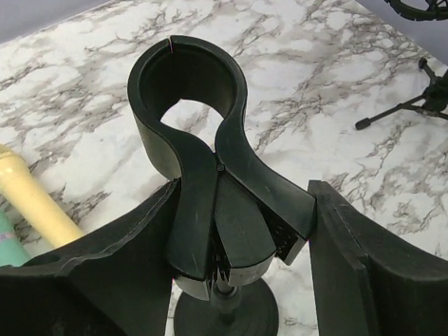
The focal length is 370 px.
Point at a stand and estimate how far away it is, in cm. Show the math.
Position in the image: (230, 330)
Opposite edges: (174, 327), (278, 322)
Size in pixels = sqrt((278 - 174)**2 + (327 - 322)**2) = 104 px
Physical size ~ 10.8 cm
Depth = focal length * physical size / size in pixels = 370 * 10.8 / 104 = 38.4 cm
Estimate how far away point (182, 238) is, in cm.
11.5
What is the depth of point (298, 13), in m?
0.674
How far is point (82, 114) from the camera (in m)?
0.517
